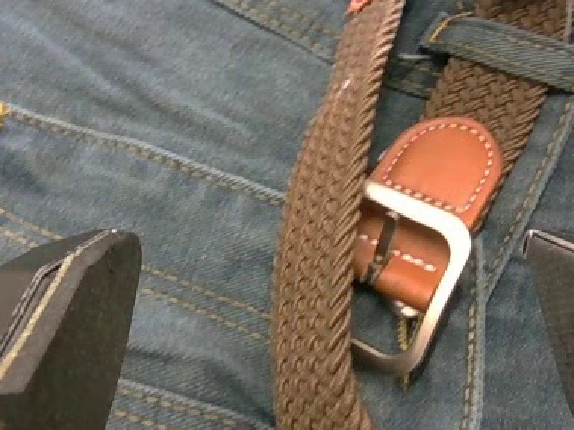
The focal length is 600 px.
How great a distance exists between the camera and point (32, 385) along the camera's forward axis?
6.2cm

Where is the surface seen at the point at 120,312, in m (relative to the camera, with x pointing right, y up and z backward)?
(-0.025, -0.015, -0.090)

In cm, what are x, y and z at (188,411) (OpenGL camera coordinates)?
(-2.6, -5.1, -15.4)

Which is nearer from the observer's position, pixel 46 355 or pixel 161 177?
pixel 46 355

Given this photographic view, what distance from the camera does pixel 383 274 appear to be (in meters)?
0.15

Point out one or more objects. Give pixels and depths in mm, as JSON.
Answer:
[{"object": "braided belt", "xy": [332, 306], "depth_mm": 146}, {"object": "buckle", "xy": [418, 289], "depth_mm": 146}]

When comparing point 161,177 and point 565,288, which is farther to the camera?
point 161,177

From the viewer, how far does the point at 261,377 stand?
0.510 ft

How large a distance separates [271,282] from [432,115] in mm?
67

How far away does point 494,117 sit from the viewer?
0.17 metres

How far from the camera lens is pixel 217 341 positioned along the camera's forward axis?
15.9 cm

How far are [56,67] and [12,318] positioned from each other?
0.484 feet

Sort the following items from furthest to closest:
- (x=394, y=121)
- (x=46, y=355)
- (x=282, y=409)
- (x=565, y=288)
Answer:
(x=394, y=121) → (x=282, y=409) → (x=565, y=288) → (x=46, y=355)

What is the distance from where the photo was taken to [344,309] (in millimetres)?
145

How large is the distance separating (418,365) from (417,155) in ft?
0.19

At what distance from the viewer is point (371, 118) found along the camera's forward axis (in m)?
0.16

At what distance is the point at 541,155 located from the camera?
0.16 m

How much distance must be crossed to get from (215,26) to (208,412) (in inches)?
4.89
